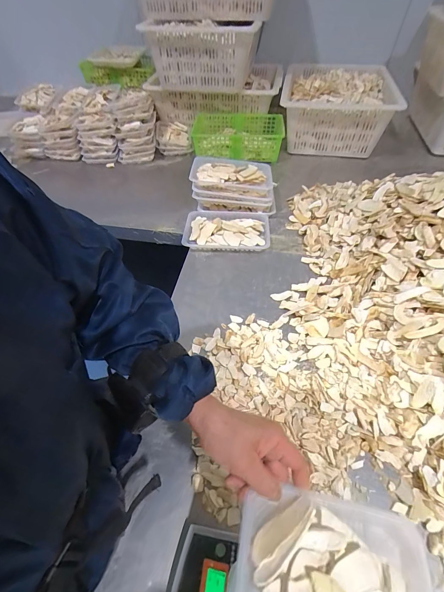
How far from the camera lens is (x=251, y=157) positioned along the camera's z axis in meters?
1.017

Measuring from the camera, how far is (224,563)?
0.341m

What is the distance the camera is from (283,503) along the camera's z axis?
282mm

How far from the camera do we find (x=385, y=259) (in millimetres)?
626

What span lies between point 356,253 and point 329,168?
1.823 feet

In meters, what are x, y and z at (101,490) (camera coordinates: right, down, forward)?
(-0.126, 0.202, 0.296)

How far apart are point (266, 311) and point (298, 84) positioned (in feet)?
3.011

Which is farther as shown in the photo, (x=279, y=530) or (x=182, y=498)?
(x=182, y=498)

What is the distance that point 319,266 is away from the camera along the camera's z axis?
723 mm

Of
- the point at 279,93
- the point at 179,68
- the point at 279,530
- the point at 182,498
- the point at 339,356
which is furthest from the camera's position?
the point at 279,93

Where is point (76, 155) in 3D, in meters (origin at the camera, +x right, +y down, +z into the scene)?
(-0.523, -0.504, 1.032)

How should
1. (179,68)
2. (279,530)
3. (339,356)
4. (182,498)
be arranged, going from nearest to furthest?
(279,530), (182,498), (339,356), (179,68)

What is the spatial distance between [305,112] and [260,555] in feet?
3.463

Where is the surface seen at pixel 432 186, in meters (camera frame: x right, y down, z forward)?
(0.450, -0.235, 0.622)

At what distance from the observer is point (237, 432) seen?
10.86 inches

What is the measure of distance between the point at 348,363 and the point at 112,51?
1384mm

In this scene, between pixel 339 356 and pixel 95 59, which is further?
pixel 95 59

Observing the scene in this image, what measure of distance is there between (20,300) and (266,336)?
481 mm

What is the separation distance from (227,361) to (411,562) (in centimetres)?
35.9

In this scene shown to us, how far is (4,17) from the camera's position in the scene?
1.158 meters

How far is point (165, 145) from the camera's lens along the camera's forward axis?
1.069 m

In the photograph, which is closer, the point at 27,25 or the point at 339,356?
the point at 339,356

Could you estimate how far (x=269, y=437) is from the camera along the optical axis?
0.280 metres
